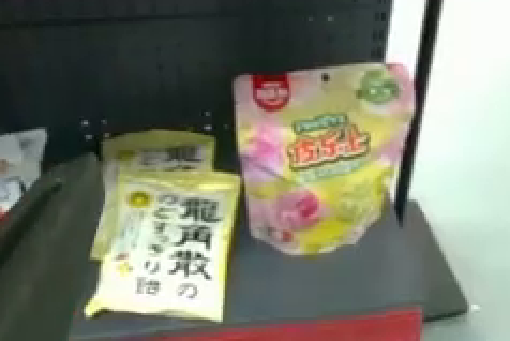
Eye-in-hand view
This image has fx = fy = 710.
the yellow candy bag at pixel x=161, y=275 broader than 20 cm No.
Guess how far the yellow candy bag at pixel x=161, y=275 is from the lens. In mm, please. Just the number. 708
